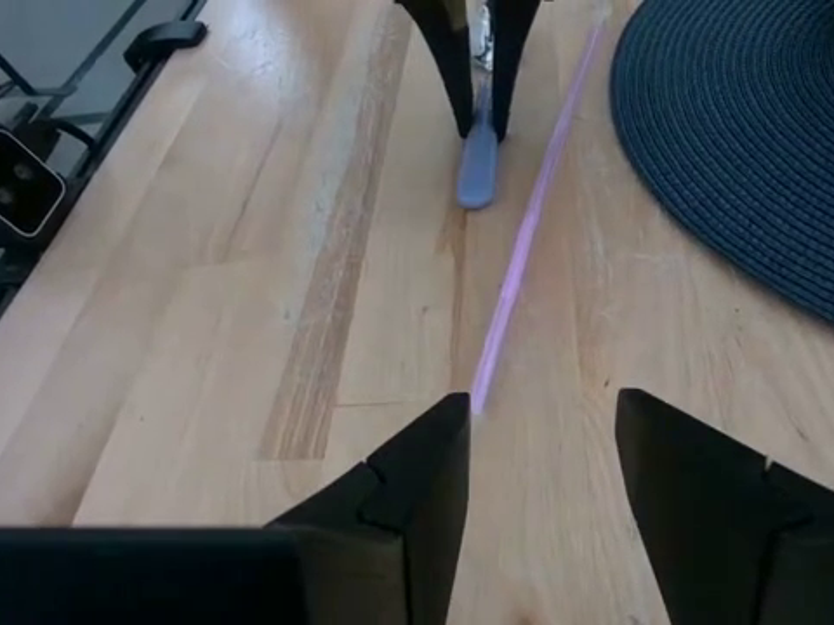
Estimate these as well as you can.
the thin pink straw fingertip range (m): 0.135
